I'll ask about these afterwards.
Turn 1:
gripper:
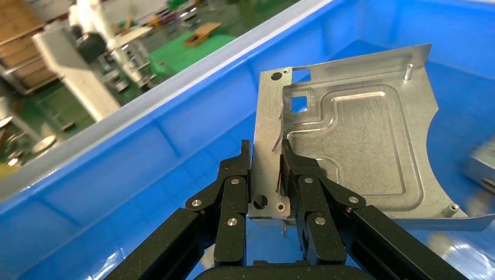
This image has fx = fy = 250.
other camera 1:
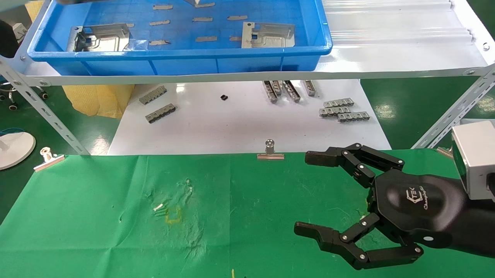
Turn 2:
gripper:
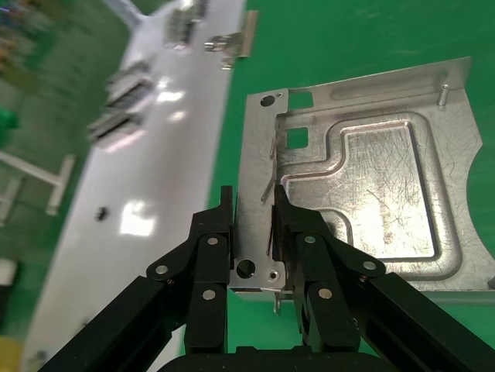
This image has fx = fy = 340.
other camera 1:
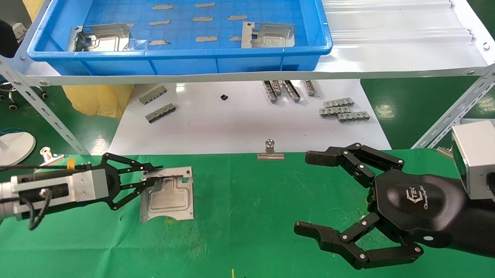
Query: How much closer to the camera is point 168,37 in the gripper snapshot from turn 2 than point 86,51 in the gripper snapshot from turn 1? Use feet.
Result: 3.0 ft.
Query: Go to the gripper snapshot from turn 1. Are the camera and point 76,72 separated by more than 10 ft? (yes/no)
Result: No.
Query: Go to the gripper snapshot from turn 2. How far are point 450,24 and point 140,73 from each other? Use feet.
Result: 2.1 ft.
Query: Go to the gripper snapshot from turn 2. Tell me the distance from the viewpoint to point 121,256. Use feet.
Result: 1.7 ft.
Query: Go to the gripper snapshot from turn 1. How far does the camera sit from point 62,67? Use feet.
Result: 5.1 ft.
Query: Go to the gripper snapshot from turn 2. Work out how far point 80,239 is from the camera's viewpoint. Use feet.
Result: 2.0 ft.
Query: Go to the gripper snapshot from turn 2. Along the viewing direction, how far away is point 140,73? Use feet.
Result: 2.5 ft.
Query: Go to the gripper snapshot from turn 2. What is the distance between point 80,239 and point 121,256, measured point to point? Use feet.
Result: 0.5 ft.
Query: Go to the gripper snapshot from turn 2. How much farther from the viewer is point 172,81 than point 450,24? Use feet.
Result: 1.3 ft.
